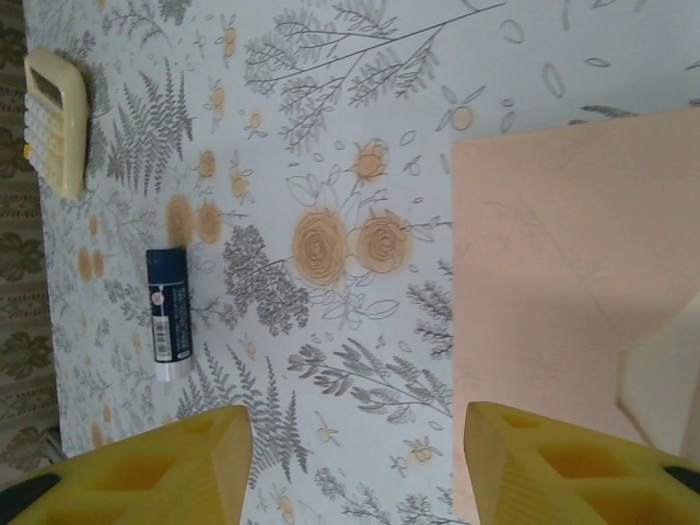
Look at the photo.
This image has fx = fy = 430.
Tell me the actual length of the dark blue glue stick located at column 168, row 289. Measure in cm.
9.5 cm
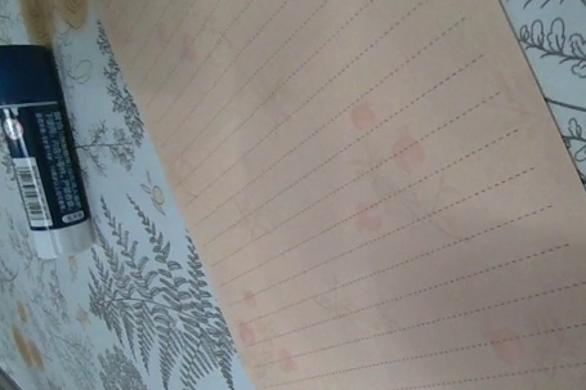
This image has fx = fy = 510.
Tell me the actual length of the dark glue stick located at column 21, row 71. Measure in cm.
9.6 cm
